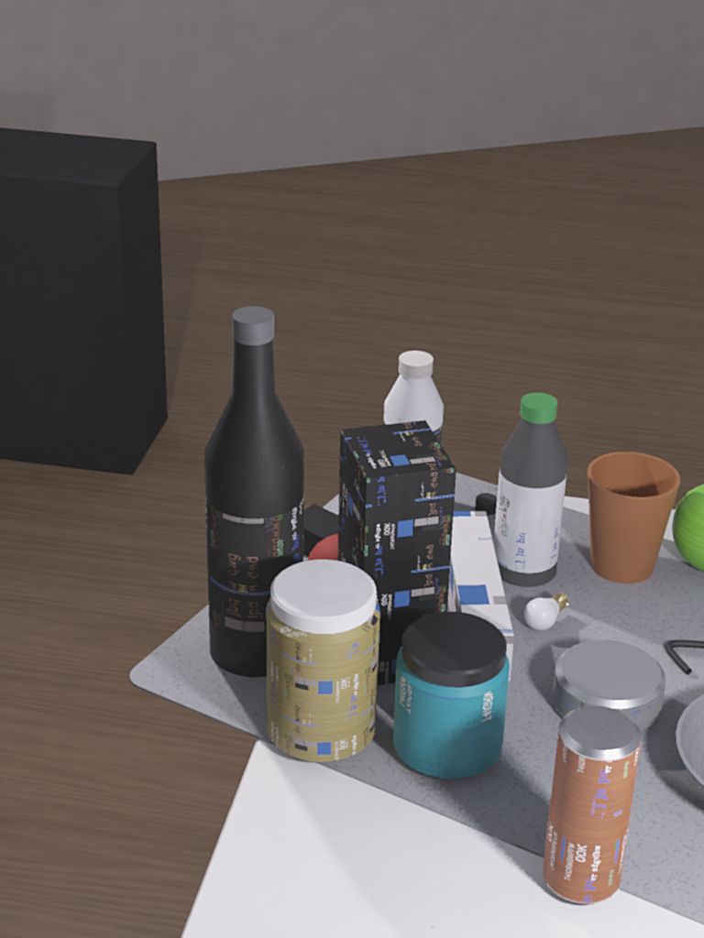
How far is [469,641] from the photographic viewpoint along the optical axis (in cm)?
119.7

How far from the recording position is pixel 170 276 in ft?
11.497

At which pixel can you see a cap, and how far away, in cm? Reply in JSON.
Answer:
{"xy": [486, 503], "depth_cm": 152.9}

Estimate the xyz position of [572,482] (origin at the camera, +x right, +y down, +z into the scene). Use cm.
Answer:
(37.5, 2.3, 281.2)

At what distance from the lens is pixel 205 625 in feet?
4.518

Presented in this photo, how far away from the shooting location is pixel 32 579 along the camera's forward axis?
2.529 metres

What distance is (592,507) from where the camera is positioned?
1.422 m

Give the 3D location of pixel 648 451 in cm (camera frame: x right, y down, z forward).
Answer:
(52.2, -3.1, 290.9)

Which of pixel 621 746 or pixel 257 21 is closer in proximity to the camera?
pixel 621 746

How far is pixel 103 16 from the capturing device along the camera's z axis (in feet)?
12.277

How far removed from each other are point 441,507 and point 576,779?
0.259m

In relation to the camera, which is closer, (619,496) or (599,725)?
(599,725)

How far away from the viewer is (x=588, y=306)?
11.222 ft

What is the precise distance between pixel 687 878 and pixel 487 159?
3.200 metres

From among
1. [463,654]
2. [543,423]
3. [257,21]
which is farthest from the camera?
[257,21]

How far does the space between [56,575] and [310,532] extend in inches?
45.95

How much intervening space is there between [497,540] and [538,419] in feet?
0.415

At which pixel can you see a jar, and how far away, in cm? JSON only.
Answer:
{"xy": [322, 660], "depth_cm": 117.6}

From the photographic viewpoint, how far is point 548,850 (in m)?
1.112
